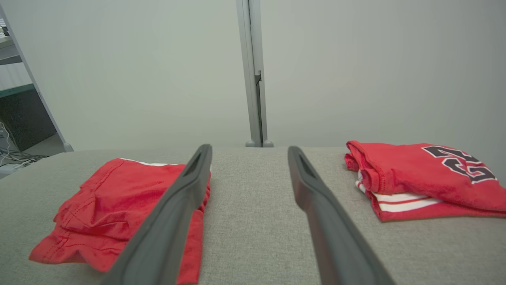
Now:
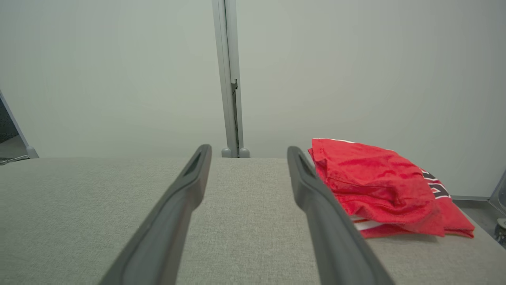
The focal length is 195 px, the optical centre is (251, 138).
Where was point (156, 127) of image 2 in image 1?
[183, 121]
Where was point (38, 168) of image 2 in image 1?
[78, 158]
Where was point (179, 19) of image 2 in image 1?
[204, 14]
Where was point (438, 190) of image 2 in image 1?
[482, 173]
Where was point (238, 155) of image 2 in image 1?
[262, 146]
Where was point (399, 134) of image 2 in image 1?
[433, 123]
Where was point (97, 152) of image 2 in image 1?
[127, 147]
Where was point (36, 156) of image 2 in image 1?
[72, 150]
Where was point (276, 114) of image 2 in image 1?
[301, 105]
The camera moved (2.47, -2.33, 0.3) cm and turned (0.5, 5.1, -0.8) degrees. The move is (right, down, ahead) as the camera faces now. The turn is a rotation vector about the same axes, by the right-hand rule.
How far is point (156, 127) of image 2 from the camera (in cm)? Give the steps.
Same point in image 1: (183, 121)
Lens distortion: small
With the camera's turn undone = (183, 121) rotated by (-0.5, -5.1, 0.8) degrees = (163, 121)
Disparity in x = 163 − 156 = 7 px, too small to triangulate
Depth ≈ 77.1 cm
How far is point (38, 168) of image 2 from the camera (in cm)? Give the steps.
Same point in image 1: (78, 158)
Lens distortion: too large to triangulate
Depth ≈ 46.8 cm
